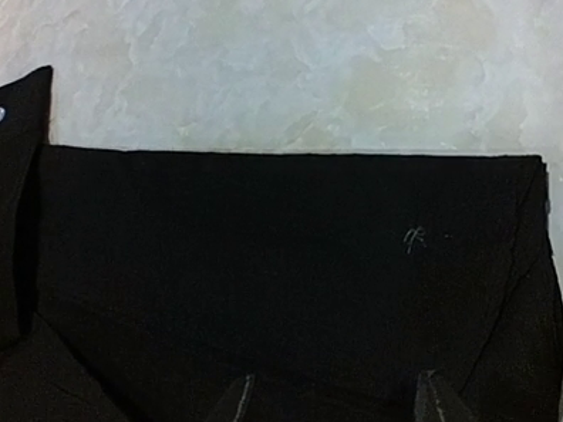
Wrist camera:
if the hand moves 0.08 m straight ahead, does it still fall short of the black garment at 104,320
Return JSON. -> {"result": true}
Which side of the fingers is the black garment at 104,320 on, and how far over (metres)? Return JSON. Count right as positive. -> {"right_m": -0.116}
